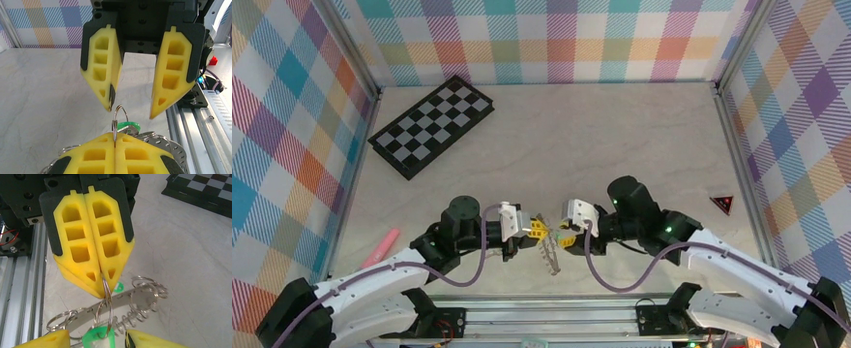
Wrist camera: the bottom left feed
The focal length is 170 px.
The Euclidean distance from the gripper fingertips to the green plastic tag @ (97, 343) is 0.7 in.
